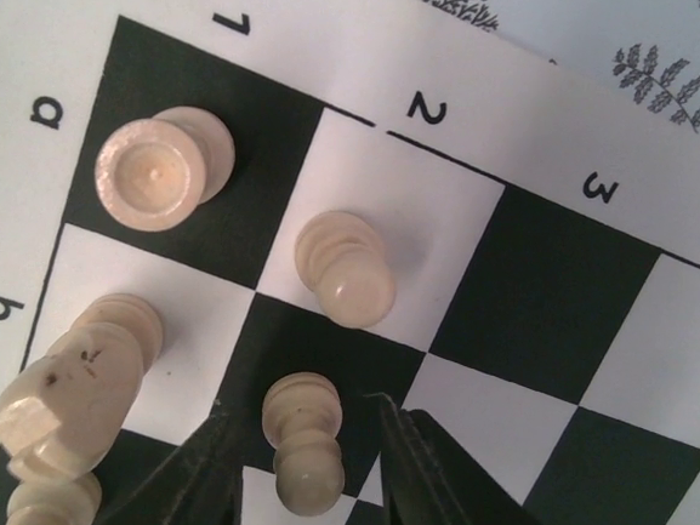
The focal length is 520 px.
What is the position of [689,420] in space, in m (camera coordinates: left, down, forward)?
(-0.076, 0.035, 0.121)

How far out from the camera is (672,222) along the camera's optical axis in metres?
0.108

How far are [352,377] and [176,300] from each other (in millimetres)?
38

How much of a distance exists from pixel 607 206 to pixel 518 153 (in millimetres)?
22

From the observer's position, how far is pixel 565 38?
0.315 ft

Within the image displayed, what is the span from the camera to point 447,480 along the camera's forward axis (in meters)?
0.068

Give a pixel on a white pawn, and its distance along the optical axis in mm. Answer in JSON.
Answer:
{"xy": [305, 440], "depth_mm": 86}

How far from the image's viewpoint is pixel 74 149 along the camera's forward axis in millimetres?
87

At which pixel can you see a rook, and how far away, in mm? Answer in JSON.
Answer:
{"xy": [159, 173], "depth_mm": 64}

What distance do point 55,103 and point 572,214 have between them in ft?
0.317

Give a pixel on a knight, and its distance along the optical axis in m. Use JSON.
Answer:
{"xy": [68, 398], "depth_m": 0.066}

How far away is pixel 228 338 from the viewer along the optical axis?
0.100 metres

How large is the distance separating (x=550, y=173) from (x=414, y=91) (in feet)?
0.101

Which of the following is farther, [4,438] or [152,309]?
[152,309]

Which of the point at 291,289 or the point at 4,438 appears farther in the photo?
the point at 291,289

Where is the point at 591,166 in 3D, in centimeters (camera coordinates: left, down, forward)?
(-4.6, -1.8, 10.2)

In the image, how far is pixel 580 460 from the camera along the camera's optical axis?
120 mm

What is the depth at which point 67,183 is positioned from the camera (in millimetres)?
88

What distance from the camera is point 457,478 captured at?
0.222 feet

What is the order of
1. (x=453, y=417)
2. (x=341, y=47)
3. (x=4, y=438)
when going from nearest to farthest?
(x=4, y=438), (x=341, y=47), (x=453, y=417)
